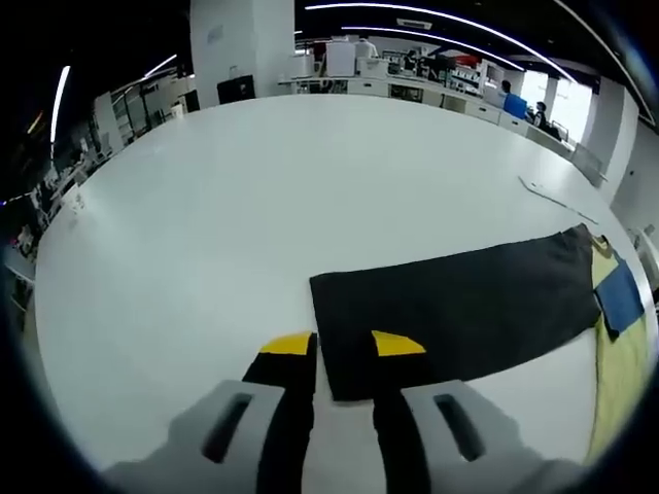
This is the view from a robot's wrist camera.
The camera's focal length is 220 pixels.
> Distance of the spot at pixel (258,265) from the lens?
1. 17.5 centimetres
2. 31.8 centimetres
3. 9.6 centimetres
1. 17.5 centimetres
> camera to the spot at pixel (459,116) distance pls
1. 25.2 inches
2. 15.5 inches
1. 25.2 inches
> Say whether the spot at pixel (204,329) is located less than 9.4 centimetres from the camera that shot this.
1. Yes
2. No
2. No
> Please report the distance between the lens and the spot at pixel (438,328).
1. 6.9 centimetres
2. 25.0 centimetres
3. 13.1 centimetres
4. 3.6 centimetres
3. 13.1 centimetres
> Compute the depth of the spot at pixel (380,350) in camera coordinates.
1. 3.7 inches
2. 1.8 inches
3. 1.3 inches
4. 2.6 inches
1. 3.7 inches
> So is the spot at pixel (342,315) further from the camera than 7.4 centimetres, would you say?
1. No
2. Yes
2. Yes
